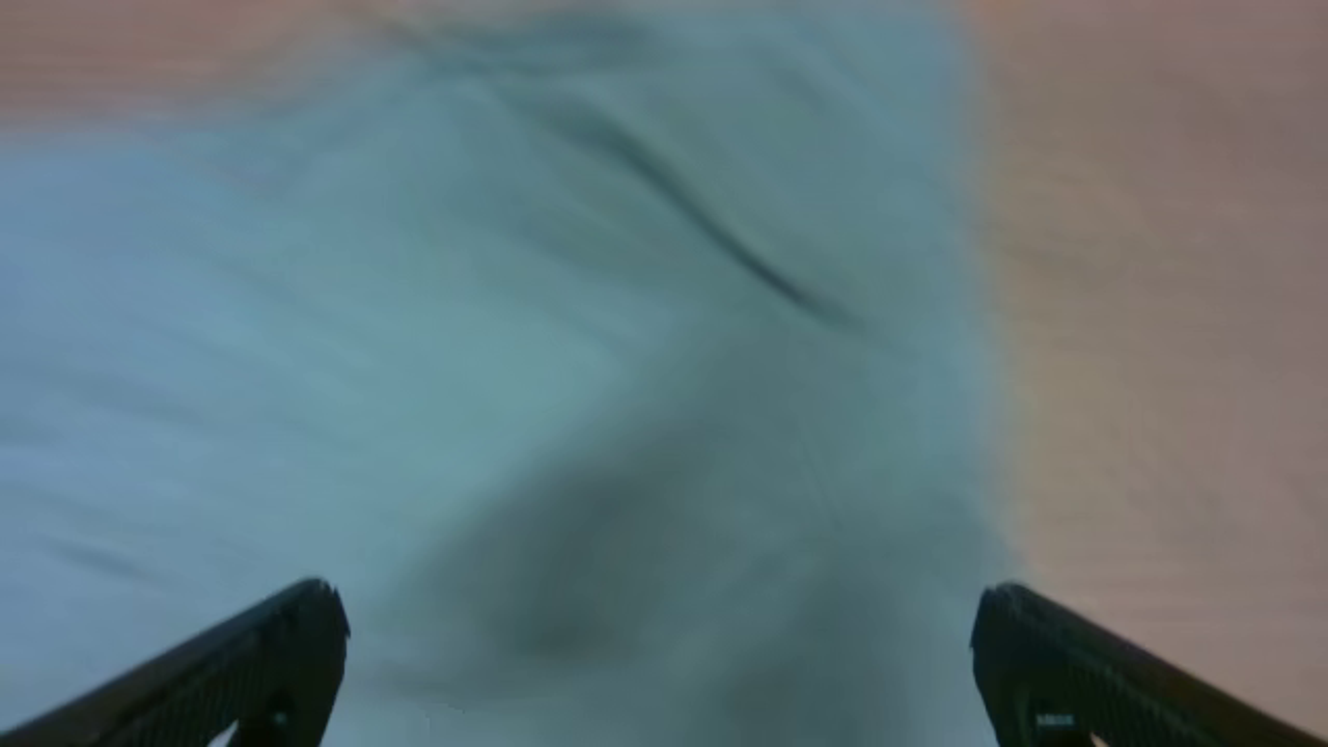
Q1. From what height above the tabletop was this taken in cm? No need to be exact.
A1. 23 centimetres

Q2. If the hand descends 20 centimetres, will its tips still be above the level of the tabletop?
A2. nope

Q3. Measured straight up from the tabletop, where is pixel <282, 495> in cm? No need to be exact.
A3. 0 centimetres

